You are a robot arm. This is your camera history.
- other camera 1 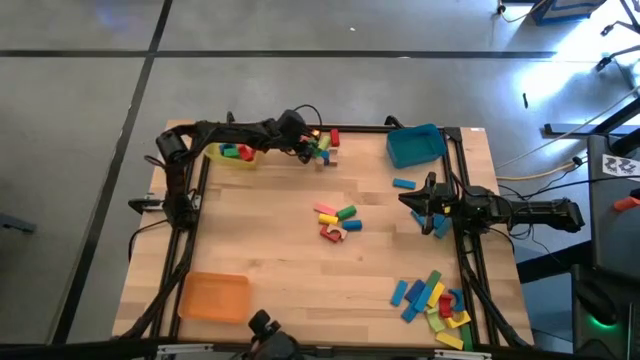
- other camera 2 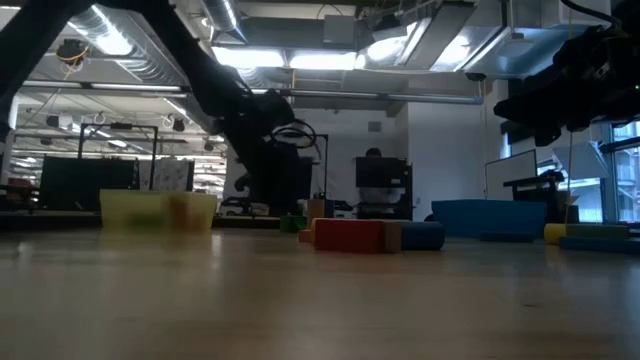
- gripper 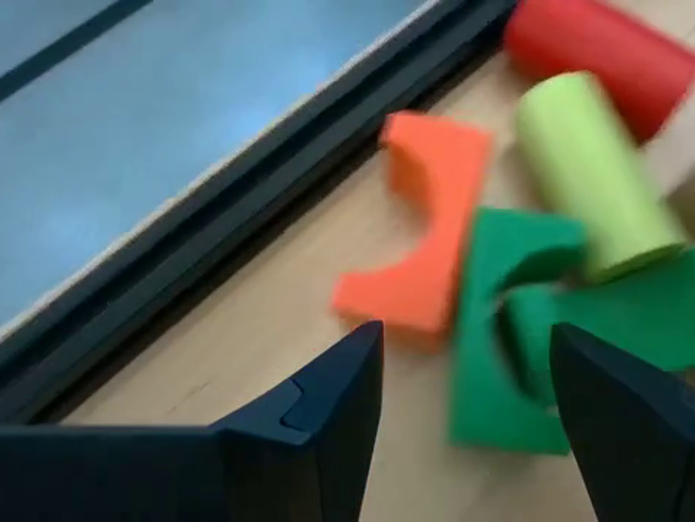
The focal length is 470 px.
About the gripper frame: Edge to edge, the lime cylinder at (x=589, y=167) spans 0.029 meters.
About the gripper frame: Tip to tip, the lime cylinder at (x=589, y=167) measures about 0.059 meters.
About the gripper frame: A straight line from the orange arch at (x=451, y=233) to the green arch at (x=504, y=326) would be 0.028 meters long.
